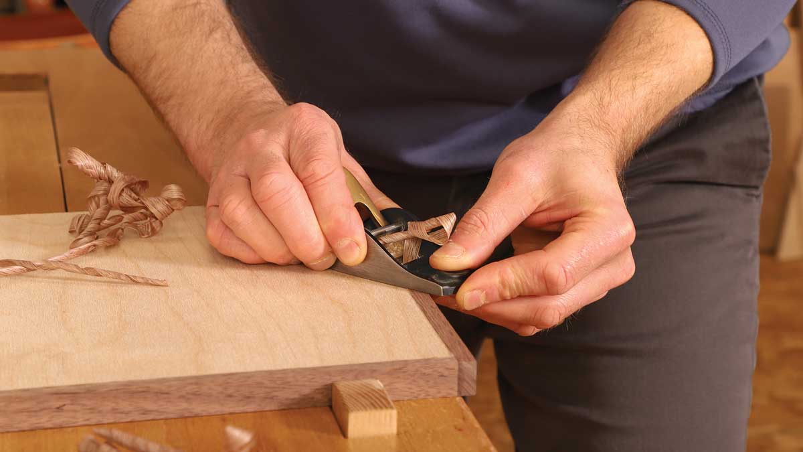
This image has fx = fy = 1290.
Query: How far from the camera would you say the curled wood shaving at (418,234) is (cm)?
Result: 67.5 centimeters
